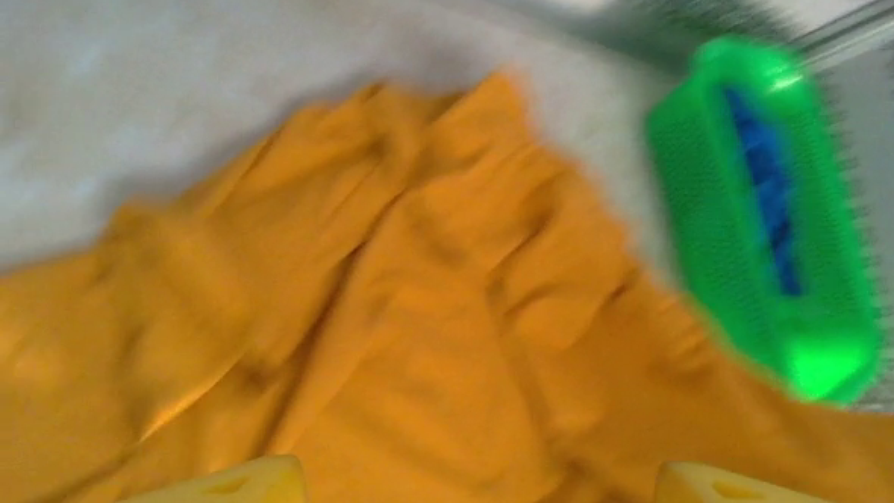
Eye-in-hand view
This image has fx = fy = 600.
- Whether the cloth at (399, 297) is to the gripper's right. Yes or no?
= no
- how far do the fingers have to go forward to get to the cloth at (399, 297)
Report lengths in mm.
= 276
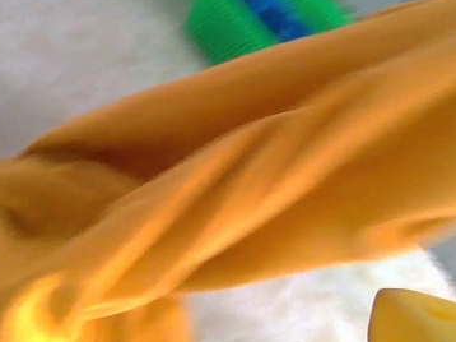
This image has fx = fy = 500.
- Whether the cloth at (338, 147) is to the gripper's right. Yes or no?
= yes
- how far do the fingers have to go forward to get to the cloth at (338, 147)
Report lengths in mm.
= 87
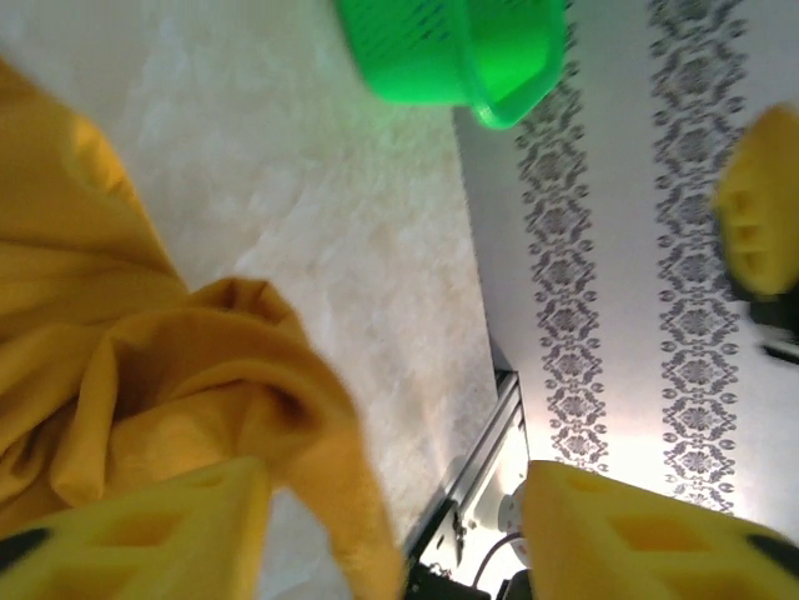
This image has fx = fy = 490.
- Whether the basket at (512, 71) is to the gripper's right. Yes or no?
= yes
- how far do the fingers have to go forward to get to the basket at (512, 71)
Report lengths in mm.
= 420
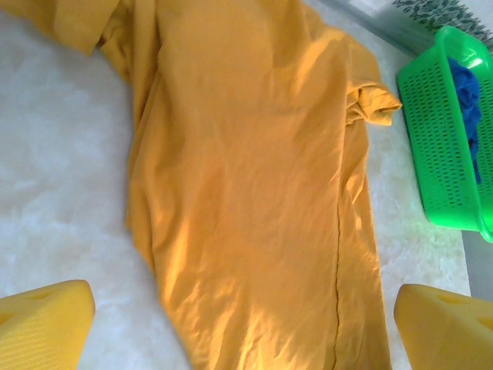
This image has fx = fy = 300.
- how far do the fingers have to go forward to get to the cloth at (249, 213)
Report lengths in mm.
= 208
